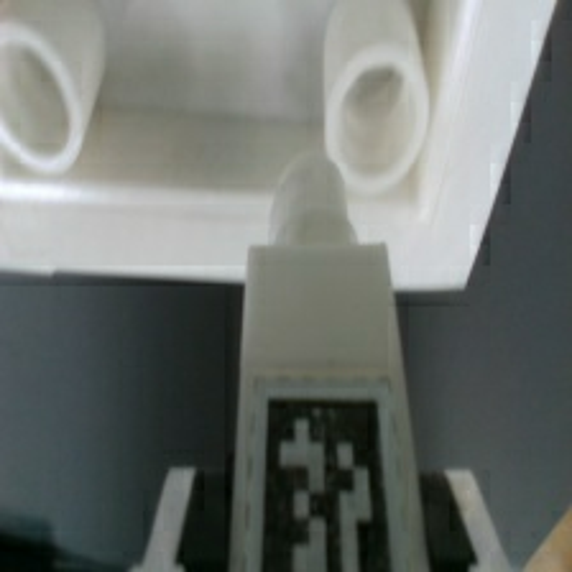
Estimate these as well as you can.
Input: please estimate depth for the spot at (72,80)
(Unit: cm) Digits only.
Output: 13.4
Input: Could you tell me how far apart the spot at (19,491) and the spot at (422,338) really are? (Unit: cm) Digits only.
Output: 33.1
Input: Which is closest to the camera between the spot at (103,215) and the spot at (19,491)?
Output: spot at (103,215)
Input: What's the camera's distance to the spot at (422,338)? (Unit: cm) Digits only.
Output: 23.1
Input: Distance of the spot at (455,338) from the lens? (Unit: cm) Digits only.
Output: 23.1
